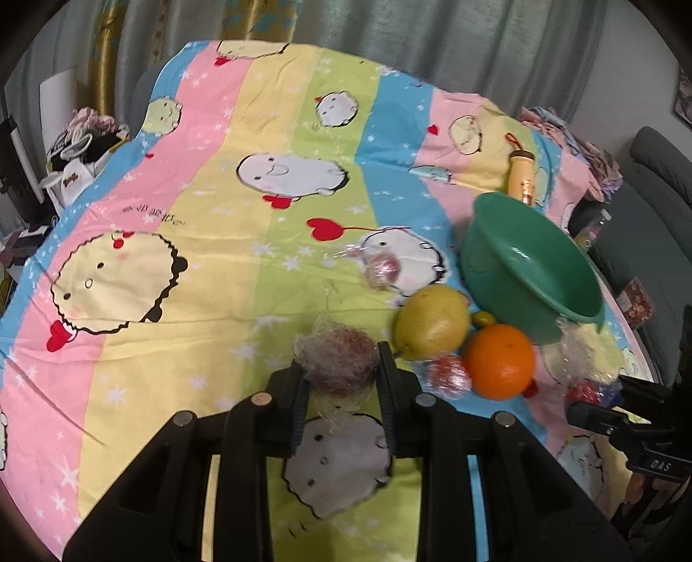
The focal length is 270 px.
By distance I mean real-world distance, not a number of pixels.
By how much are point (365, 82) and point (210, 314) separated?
473mm

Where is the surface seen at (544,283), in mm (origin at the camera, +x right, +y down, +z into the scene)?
(289, 2, 311)

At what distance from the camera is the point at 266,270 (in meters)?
0.225

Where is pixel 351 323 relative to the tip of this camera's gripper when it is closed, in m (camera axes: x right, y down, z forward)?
(0.004, -0.003, 0.078)

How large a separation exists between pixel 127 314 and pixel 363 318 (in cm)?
19.7

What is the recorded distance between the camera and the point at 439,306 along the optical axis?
0.594ft

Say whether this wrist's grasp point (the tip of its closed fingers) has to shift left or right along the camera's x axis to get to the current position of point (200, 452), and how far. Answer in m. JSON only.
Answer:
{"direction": "left", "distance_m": 0.043}

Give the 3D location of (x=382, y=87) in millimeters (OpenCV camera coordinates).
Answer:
(68, -373, 404)

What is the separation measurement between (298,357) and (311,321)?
4.16 inches

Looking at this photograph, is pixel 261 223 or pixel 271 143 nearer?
pixel 261 223

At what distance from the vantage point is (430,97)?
435 millimetres

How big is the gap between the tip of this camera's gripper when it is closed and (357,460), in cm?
7.6

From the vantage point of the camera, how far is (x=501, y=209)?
1.020 ft

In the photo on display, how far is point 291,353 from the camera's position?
179 millimetres

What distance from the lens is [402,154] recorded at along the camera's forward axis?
0.479 meters

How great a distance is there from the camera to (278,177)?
13.31 inches

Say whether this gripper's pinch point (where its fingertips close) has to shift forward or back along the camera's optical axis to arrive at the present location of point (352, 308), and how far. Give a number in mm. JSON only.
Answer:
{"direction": "forward", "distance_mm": 88}

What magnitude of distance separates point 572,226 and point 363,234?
832 millimetres

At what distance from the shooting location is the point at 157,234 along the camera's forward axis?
0.709 feet

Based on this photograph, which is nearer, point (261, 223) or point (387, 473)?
point (387, 473)

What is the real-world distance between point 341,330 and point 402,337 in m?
0.095

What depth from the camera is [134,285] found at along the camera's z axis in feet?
0.571

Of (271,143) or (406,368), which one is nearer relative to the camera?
(406,368)

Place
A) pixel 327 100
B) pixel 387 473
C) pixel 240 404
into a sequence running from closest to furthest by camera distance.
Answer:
pixel 240 404 < pixel 387 473 < pixel 327 100

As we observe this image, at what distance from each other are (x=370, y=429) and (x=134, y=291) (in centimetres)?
21.5

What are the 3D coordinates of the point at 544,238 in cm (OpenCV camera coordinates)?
(29.1, -6.5, 30.8)

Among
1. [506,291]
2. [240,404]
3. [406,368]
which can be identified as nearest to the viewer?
[240,404]
